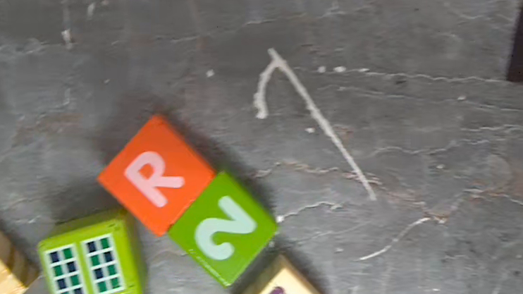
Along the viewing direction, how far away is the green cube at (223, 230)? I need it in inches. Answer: 6.6 inches
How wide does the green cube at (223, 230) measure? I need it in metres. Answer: 0.029 metres
